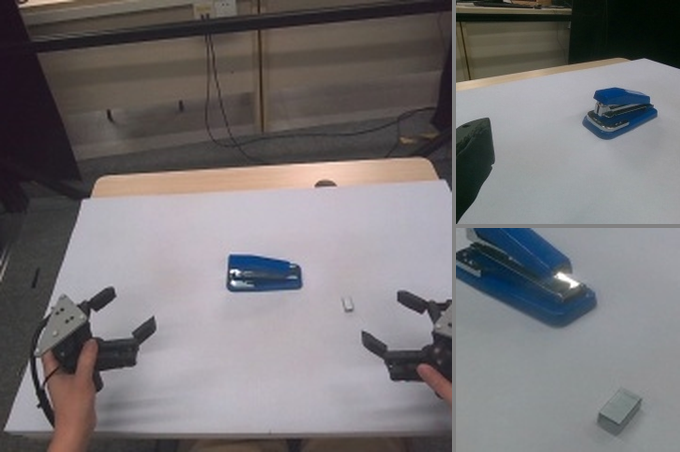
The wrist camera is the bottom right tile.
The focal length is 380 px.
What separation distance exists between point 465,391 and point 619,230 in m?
0.281

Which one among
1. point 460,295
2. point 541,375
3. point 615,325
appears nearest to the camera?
point 541,375

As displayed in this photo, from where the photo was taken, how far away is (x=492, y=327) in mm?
268

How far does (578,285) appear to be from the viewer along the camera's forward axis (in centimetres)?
28.8

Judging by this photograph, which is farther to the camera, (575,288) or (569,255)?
(569,255)

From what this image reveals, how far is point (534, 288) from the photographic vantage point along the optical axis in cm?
28.7

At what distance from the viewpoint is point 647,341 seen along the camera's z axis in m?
0.265

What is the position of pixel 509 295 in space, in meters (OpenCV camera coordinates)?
(-0.045, -0.034, 0.289)

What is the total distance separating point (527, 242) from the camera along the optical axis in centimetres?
28.0

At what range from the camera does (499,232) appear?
0.288 m

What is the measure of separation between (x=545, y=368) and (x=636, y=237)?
9.02 inches

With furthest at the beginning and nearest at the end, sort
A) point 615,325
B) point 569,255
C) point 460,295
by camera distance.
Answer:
point 569,255 > point 460,295 > point 615,325

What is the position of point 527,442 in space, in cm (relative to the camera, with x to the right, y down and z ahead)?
(-2.1, 5.0, 19.4)

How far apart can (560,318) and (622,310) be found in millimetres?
52

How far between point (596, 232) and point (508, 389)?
0.831ft

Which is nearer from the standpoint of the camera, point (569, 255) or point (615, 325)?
point (615, 325)

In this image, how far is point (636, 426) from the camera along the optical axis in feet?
0.676

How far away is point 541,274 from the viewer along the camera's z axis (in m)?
0.276

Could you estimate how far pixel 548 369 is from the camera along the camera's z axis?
23.7 cm

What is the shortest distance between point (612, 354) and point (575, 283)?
0.067 m

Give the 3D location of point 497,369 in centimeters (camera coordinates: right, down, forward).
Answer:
(-4.4, 1.8, 23.5)

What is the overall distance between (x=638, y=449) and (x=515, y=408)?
0.066 metres

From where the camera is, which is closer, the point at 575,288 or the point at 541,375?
the point at 541,375
